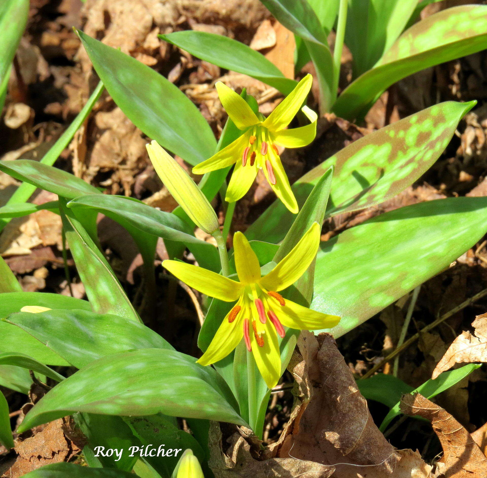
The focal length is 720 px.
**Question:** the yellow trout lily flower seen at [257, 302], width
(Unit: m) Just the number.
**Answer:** 0.058

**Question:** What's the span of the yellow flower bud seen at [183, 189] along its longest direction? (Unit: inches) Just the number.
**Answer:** 1.7

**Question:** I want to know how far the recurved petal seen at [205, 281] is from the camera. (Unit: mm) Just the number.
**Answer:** 245

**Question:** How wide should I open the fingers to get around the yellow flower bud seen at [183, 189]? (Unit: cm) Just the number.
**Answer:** 1.0

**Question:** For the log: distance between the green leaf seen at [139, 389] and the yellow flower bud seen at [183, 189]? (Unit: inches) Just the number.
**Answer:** 3.2

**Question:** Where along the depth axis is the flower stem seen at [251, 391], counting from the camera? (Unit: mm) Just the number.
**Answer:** 280

